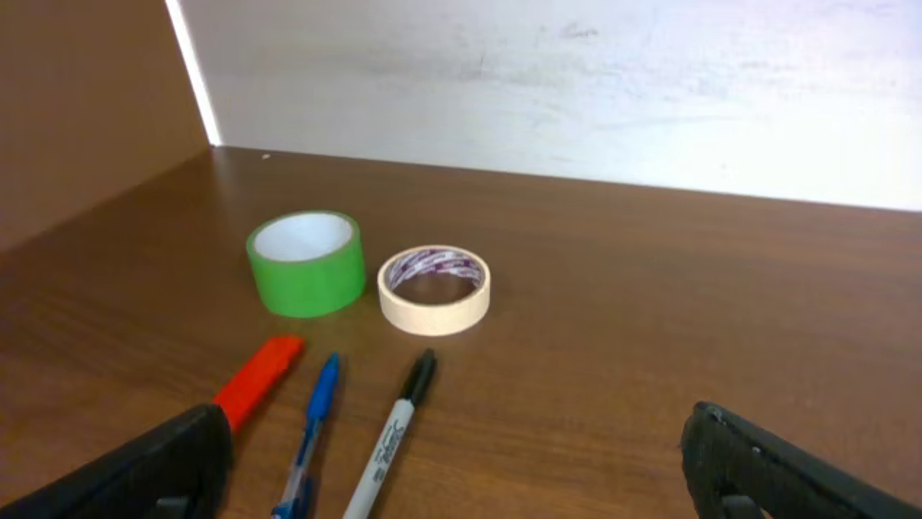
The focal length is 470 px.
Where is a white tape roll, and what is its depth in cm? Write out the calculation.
Location: (424, 319)
Opposite edges: (379, 290), (489, 290)
Apparent size = 489 - 379 = 110 px
Real size ≈ 8.4 cm
Depth = focal length × real size / apparent size = 470 × 8.4 / 110 = 35.9 cm
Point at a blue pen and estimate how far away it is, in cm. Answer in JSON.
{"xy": [296, 496], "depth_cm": 23.7}
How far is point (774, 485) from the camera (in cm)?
7.0
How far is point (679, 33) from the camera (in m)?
0.491
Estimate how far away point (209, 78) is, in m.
0.660
